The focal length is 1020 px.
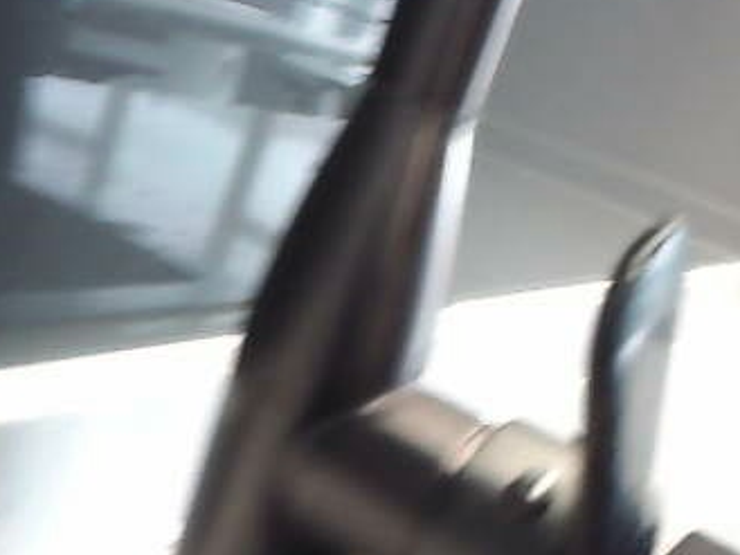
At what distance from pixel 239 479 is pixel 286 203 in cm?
14.6

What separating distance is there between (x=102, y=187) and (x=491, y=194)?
0.770ft

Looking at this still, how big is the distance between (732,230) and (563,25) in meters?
0.44

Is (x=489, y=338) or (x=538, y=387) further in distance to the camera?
(x=538, y=387)

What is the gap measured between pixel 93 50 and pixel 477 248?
10.23 inches

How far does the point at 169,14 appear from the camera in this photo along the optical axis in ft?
0.85

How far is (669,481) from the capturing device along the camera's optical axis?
48.4 centimetres

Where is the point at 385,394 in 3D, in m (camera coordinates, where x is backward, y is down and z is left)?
(-0.201, 0.023, -0.003)

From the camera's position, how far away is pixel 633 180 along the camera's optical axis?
0.61 metres

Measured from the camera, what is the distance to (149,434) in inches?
11.08

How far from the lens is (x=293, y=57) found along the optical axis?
30.9 centimetres

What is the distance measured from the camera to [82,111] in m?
0.25

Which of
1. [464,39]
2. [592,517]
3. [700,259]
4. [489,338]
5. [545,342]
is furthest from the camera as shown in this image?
[700,259]

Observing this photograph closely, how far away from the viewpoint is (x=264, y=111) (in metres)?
0.31

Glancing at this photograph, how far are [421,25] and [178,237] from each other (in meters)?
0.13

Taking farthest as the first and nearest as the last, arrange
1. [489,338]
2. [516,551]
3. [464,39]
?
[489,338], [464,39], [516,551]

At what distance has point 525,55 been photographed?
1.439 feet

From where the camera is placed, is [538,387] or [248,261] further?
[538,387]

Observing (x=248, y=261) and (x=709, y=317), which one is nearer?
(x=248, y=261)

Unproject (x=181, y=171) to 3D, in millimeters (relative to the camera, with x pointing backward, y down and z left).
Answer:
(-288, -30, 53)

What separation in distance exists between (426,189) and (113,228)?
111 mm

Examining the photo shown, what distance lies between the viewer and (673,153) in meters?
0.65

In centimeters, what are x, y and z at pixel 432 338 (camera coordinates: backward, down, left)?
(-21.0, 1.3, -1.3)
